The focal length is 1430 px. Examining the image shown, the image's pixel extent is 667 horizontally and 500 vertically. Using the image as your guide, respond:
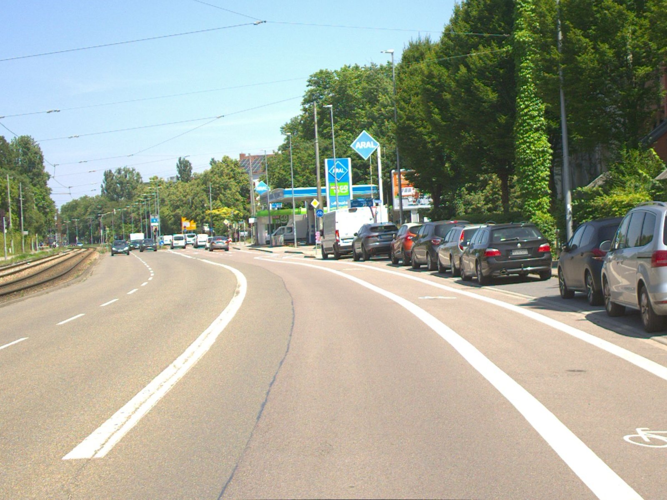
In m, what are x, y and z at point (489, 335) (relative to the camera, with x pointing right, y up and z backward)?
(2.10, -1.15, -19.27)

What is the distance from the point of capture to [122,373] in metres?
15.7

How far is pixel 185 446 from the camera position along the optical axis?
10.2m

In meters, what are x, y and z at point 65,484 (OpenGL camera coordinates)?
(-1.63, -1.42, -8.74)

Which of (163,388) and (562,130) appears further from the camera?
(562,130)

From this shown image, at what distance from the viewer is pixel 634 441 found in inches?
411

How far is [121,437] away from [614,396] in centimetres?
470

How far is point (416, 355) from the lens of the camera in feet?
54.4

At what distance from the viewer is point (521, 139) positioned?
49781 millimetres

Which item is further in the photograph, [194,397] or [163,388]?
[163,388]

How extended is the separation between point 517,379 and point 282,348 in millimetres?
4360

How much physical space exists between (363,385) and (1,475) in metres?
4.92

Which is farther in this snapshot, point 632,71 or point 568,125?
point 568,125

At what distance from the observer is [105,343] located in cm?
2036

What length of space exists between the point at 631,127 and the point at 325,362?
2564cm

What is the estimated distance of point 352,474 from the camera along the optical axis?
8.92 m

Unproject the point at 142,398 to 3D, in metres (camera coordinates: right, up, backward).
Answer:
(-1.73, -1.34, -12.97)

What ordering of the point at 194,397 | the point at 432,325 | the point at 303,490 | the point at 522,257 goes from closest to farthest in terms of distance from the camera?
the point at 303,490 → the point at 194,397 → the point at 432,325 → the point at 522,257

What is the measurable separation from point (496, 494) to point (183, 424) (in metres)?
3.52

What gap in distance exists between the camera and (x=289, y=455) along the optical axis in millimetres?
9616

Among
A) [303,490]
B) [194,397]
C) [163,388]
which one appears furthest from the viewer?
[163,388]

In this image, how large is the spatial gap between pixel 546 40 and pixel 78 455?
1281 inches

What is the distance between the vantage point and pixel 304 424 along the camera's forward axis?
1102cm
